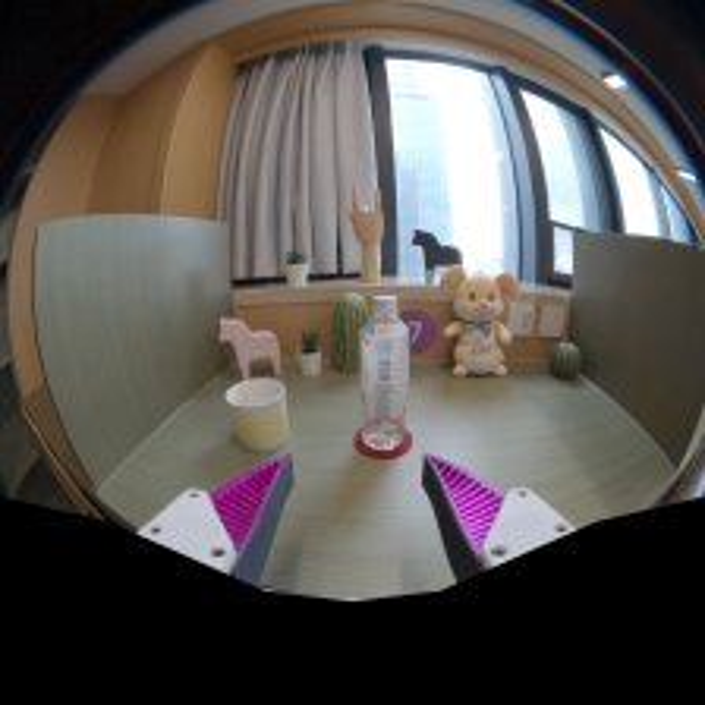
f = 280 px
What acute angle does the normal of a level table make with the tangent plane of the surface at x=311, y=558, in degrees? 90
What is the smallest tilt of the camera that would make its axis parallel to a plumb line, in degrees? 71
